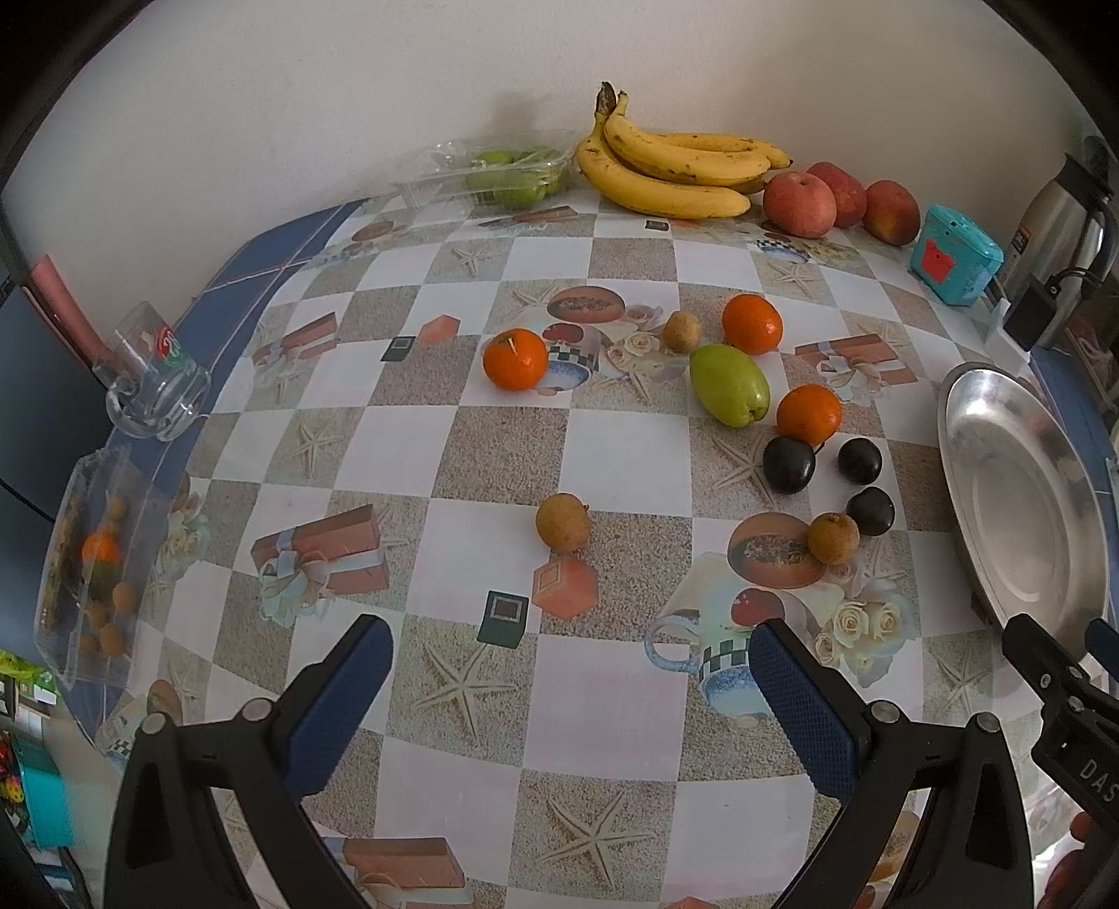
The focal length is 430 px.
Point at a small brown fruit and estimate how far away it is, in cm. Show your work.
Position in the image: (561, 516)
Edges: (554, 494), (571, 552)
Span in the image = sqrt((571 - 554)^2 + (552 - 494)^2) = 60 px
Physical span ≈ 2.6 cm
Depth = focal length * physical span / span in the image = 430 * 2.6 / 60 = 18.6 cm
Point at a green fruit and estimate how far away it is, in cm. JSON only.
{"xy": [728, 383], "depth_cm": 19.9}
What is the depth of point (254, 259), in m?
0.418
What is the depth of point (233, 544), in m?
0.215
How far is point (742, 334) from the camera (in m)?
0.230
